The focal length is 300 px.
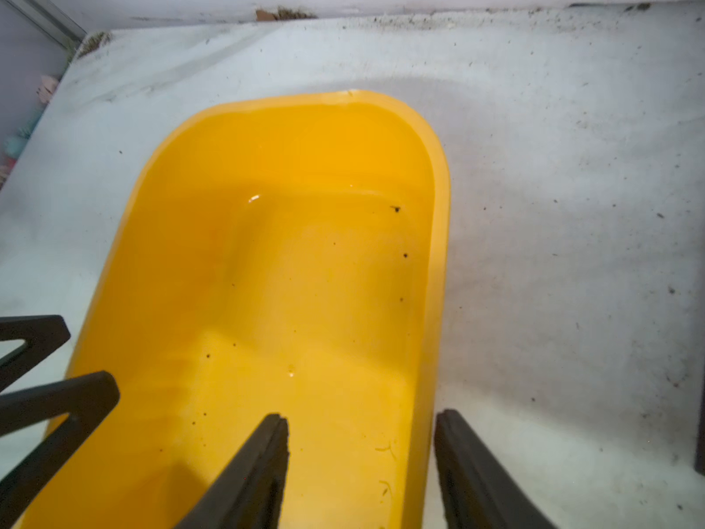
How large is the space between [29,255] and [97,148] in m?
0.117

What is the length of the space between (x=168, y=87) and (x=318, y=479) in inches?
13.31

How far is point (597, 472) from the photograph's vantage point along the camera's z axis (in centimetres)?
12.3

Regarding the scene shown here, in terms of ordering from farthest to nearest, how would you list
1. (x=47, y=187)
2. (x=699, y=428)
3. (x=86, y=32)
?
(x=86, y=32)
(x=47, y=187)
(x=699, y=428)

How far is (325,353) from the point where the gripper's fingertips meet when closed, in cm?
7.6

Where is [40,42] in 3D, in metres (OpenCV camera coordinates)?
(-0.424, -0.282, 0.405)

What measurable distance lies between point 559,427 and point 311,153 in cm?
17.5

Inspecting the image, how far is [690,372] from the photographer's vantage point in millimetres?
120

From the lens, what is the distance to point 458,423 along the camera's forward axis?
8.6 centimetres

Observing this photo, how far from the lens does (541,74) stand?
17.1cm

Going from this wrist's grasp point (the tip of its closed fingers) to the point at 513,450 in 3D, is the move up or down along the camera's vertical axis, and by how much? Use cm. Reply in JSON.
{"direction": "down", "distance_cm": 3.0}

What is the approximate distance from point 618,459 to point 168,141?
0.255 meters

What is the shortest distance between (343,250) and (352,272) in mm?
15

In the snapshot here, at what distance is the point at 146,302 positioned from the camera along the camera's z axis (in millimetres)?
168

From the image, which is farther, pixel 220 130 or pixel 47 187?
pixel 47 187

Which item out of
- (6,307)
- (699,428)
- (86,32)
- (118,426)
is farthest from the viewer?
(86,32)

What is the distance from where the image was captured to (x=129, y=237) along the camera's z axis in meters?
0.158

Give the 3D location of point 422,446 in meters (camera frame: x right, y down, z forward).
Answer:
(0.021, 0.050, 0.088)

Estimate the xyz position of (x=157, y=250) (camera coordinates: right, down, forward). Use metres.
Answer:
(-0.110, -0.008, 0.171)

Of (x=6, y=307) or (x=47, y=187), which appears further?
(x=47, y=187)

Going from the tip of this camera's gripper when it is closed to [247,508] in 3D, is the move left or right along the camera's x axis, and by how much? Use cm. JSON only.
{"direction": "left", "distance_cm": 2.7}

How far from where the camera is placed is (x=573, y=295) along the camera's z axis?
14.1cm

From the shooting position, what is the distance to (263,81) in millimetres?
248

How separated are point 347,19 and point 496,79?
0.431 ft

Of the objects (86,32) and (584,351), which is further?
(86,32)

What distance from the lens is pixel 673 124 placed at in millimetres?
143

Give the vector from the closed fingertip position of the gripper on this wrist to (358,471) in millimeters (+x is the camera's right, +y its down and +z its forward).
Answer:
(1, 47, 53)
